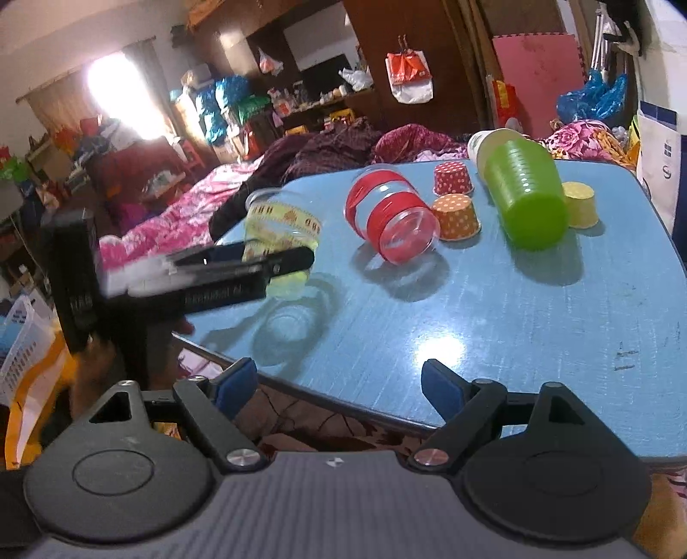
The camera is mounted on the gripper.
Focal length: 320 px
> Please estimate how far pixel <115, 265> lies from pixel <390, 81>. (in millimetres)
approx. 2244 mm
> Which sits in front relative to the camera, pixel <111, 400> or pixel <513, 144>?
pixel <111, 400>
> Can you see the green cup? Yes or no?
yes
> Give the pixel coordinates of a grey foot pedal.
no grey foot pedal in view
